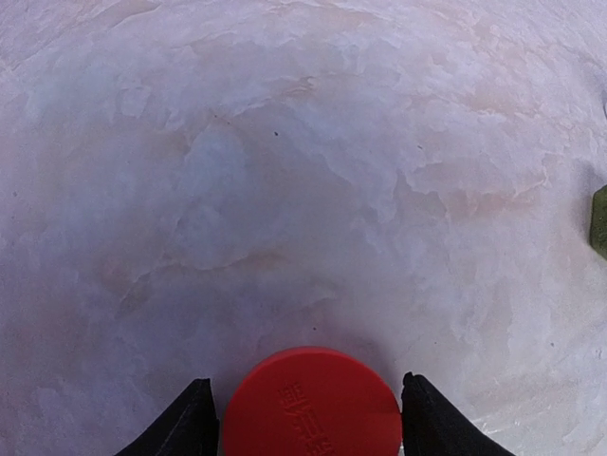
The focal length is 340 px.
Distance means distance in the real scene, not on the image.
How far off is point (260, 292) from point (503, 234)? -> Around 0.098 m.
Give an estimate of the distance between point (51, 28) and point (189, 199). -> Around 0.168 m.
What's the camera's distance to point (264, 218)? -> Around 0.116 m.
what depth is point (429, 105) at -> Around 0.135 m.
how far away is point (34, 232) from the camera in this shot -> Around 0.108 m.
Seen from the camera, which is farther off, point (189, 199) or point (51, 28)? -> Point (51, 28).
